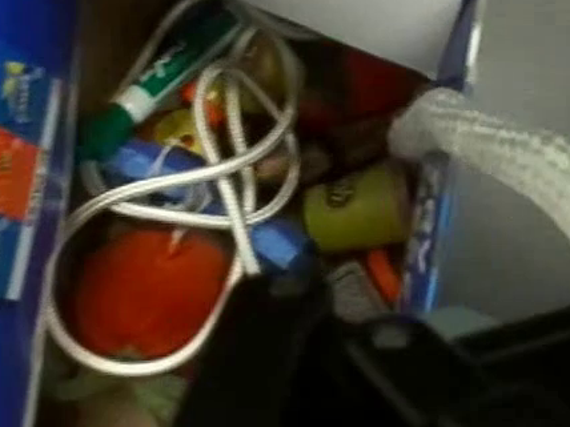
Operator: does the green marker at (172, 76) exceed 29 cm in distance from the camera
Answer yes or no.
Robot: Yes.
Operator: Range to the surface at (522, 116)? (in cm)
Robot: Approx. 50.6 cm.
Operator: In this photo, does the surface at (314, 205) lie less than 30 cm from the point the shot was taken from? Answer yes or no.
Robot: No.
